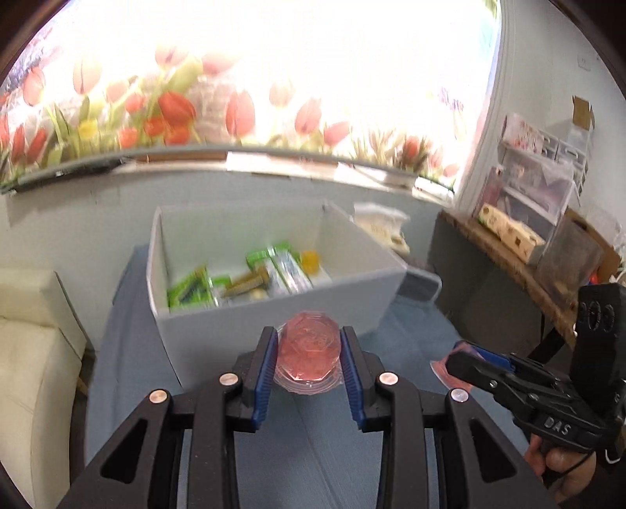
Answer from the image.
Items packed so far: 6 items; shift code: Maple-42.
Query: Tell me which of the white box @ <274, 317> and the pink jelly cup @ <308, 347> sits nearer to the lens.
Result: pink jelly cup
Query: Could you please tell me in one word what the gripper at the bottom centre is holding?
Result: Cup
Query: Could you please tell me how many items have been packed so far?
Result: 6 items
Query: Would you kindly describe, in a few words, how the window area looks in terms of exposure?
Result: Very bright and overexposed
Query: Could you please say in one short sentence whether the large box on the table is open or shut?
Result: The large box is open at the top.
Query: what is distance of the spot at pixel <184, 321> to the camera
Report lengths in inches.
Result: 6.5
